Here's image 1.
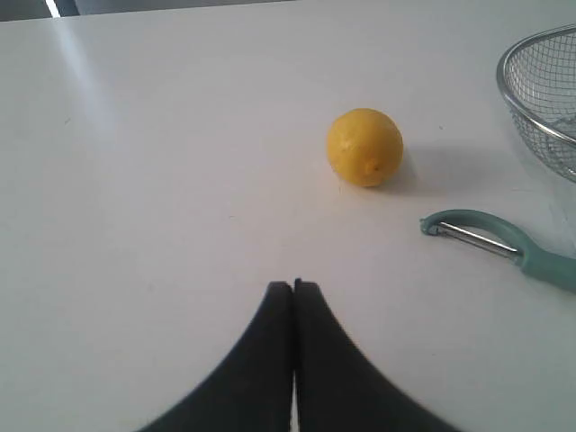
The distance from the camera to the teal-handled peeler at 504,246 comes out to 27.1 cm.
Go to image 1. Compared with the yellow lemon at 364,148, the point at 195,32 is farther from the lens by 28.4 cm.
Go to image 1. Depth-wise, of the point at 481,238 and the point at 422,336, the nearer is the point at 422,336.
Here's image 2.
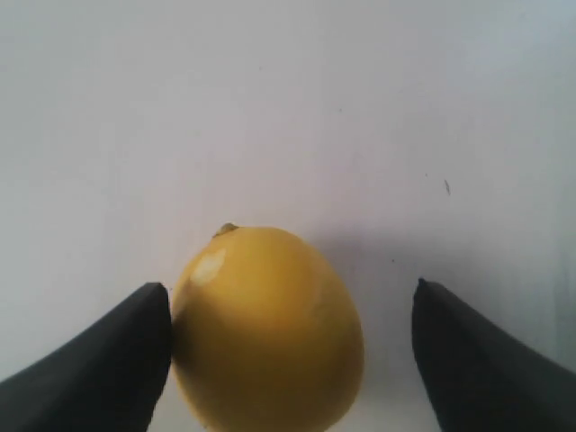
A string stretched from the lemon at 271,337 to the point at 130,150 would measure 8.9 cm.
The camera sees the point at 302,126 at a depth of 17.9 cm.
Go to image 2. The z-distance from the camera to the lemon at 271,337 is 10.9 cm.
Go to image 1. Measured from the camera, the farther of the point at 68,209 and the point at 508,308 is the point at 68,209.
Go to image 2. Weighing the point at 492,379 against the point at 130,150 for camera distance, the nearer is the point at 492,379.
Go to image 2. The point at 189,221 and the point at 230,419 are 7.2 cm apart.
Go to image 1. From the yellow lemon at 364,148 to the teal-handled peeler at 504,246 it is 10.3 cm.
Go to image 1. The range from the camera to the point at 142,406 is 21.9 cm.
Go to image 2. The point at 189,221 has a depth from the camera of 16.0 cm.
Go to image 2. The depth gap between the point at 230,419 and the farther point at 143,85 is 5.7 cm.
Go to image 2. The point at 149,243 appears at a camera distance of 15.6 cm.
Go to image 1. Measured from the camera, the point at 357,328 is 24.5 cm away.
